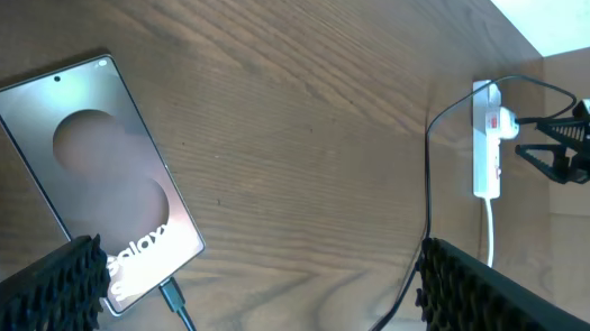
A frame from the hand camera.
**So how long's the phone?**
Measured along its longest side, the phone is about 158mm.

